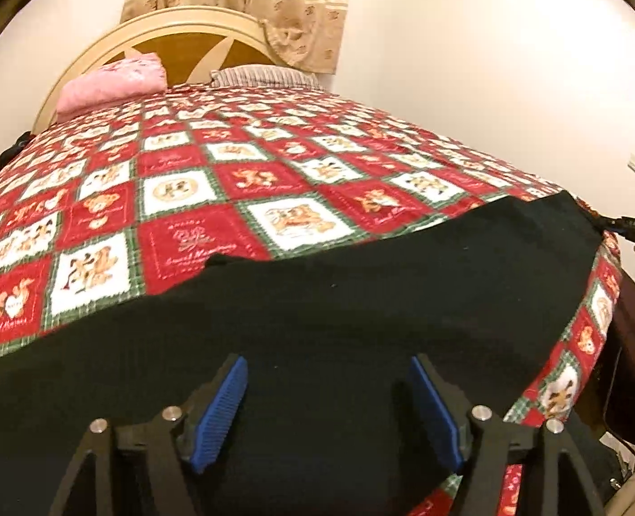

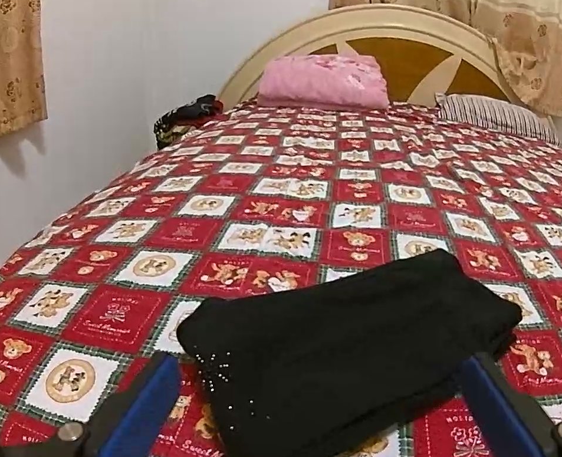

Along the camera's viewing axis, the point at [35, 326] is 326 mm out.
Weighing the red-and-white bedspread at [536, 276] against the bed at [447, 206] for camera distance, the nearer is the red-and-white bedspread.
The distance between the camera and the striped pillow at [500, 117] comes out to 1378 mm.
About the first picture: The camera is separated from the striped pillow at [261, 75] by 1246 mm.
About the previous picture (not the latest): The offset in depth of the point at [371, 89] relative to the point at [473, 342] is 1799 mm.
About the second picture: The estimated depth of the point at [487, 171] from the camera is 805 mm.
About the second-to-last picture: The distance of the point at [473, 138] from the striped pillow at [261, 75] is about 1295 mm.
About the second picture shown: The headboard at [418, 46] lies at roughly 1602 mm from the camera.
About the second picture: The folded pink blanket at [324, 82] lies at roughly 1444 mm from the camera.
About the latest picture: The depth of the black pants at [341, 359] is 257 mm.
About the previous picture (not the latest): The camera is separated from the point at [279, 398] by 105 mm.
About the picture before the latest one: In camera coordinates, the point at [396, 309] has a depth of 149 mm.
